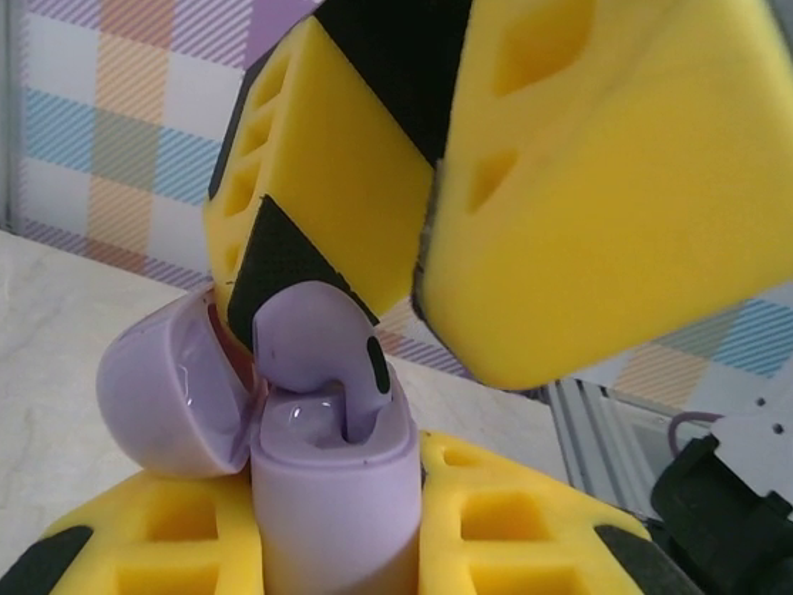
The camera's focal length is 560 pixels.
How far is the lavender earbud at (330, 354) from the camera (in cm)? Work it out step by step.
Physical size ~ 2.1 cm
Endpoints: (262, 304), (390, 399)
Apparent size = sqrt((390 - 262)**2 + (399 - 304)**2) = 159 px
Depth = focal length * physical size / apparent size = 560 * 2.1 / 159 = 7.4 cm
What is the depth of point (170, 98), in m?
0.660
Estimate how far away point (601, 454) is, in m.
0.563
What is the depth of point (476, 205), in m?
0.051
